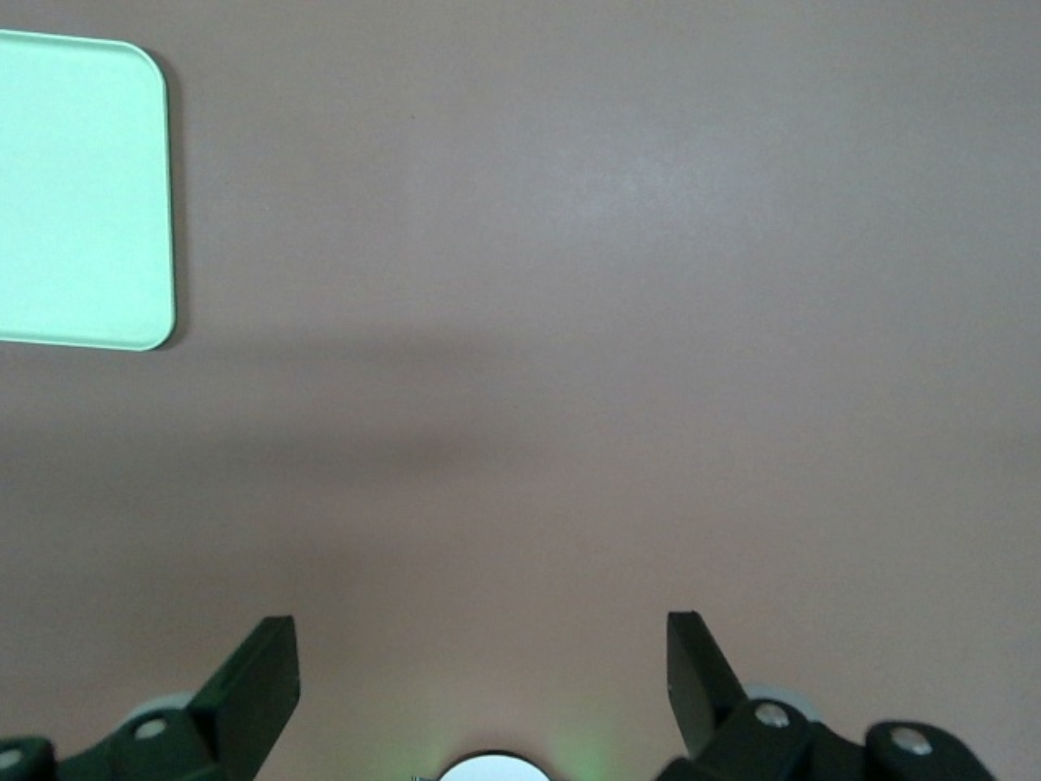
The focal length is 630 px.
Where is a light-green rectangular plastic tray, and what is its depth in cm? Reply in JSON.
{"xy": [85, 145], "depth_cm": 56.2}
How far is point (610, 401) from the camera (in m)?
0.61
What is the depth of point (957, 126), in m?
0.56
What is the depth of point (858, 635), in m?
0.67
